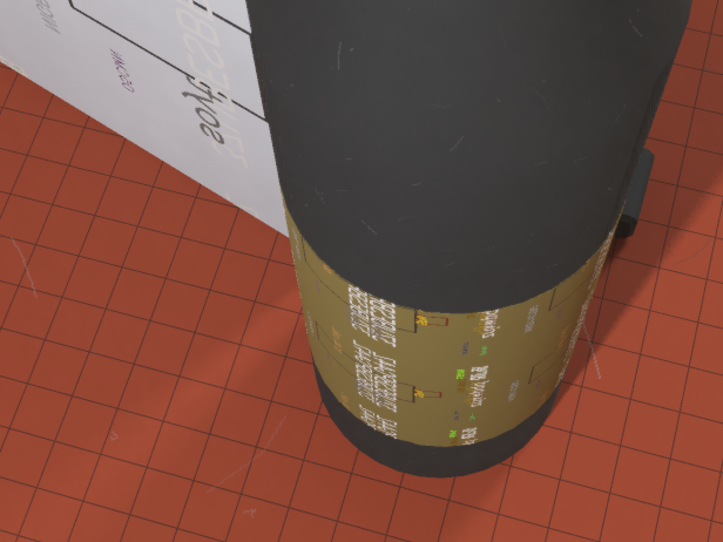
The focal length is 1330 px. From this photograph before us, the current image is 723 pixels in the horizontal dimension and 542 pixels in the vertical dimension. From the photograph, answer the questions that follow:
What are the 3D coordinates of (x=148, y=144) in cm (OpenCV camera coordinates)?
(-8.1, -4.8, 50.2)

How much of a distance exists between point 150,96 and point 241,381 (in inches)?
4.14

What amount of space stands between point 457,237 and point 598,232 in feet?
0.15

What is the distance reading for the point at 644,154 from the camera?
0.48 metres

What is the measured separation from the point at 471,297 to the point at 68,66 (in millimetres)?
235

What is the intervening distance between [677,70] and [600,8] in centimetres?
29.9

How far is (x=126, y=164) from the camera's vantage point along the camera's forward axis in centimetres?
50.8

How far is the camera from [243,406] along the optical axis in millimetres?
468

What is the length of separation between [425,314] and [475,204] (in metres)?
0.06

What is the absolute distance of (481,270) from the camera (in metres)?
0.29

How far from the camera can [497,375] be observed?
14.24 inches

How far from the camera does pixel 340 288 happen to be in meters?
0.33

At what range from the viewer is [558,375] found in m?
0.41

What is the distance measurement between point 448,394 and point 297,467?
0.11 m

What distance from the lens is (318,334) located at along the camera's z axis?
1.264 feet

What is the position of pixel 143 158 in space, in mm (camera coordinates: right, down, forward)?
(-84, -43, 509)

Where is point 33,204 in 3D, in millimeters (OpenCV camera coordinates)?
(-125, -25, 502)

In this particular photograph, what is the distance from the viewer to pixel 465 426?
1.314 ft
